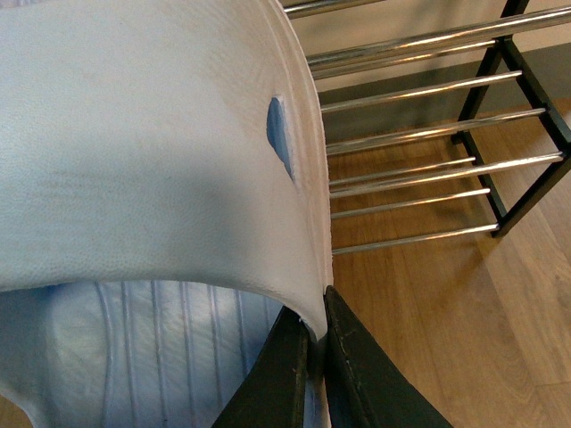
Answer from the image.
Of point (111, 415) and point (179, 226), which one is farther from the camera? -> Point (111, 415).
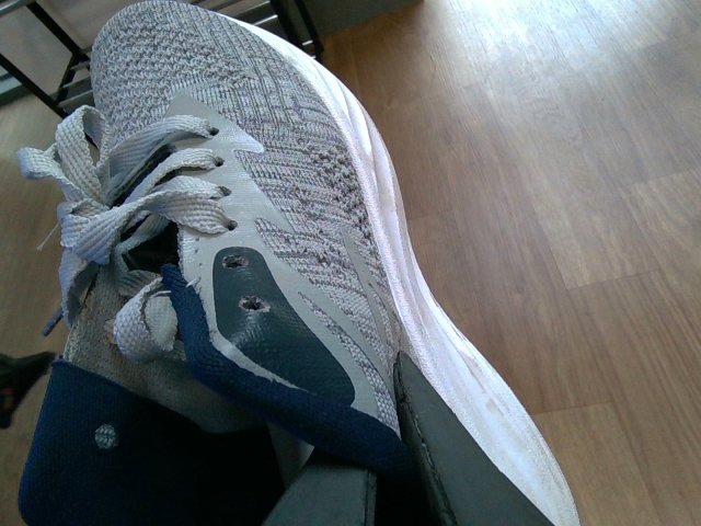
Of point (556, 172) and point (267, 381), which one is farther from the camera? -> Point (556, 172).
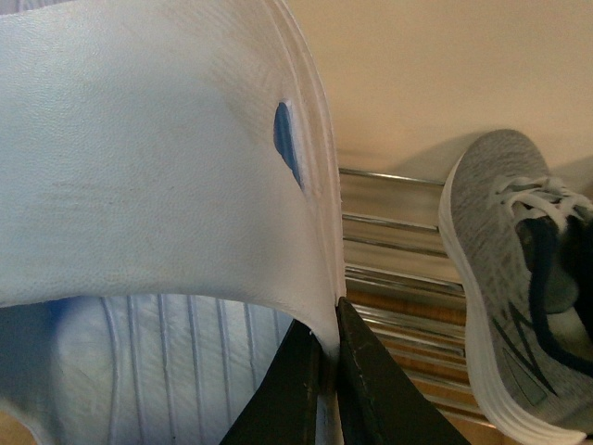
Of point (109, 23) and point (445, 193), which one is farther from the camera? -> Point (445, 193).
